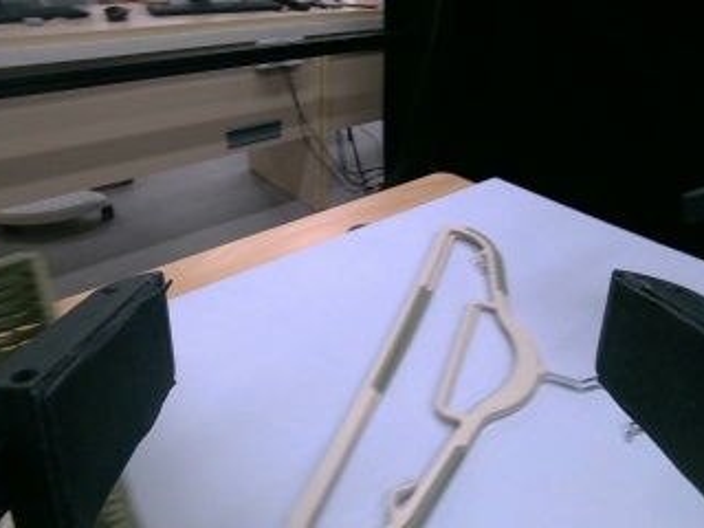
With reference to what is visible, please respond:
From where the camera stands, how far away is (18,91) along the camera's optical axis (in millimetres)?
887

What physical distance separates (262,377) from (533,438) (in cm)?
21.3

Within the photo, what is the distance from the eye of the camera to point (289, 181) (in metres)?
2.00

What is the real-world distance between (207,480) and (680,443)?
303 millimetres

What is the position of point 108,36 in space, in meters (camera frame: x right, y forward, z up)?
(-0.626, 1.198, 0.586)

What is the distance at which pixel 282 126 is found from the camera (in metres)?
1.65

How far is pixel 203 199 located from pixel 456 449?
1842 millimetres

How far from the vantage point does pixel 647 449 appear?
34.7 cm

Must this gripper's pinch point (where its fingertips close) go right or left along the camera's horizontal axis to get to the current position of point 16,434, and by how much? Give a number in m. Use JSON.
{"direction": "left", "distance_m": 0.048}

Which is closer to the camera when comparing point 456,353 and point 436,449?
point 436,449

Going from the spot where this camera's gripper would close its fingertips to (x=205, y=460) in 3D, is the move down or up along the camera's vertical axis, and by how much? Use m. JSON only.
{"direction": "down", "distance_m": 0.129}

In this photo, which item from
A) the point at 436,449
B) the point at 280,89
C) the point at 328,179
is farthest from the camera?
the point at 328,179

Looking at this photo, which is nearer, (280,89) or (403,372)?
(403,372)

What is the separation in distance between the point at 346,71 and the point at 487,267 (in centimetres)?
134.3

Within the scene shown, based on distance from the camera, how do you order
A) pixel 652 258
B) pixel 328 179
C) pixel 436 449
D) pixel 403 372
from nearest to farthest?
pixel 436 449, pixel 403 372, pixel 652 258, pixel 328 179

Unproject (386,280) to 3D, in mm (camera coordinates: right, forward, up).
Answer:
(36, 514, -18)

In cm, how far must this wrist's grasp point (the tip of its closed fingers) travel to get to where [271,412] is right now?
28.0

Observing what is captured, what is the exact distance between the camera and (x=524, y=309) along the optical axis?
0.48 metres

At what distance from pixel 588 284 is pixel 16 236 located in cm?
191.1

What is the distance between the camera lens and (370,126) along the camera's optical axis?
2.00 metres

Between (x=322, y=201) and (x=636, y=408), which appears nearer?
(x=636, y=408)

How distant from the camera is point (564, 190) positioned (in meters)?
1.18

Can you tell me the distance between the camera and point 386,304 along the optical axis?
0.48 metres

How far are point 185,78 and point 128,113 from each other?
0.20 metres

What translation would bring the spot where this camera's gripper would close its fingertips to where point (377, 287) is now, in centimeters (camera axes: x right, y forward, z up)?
(2.0, 39.0, -1.7)

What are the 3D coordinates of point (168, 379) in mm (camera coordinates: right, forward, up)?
(-36, 92, -23)

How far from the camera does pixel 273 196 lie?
2010 mm
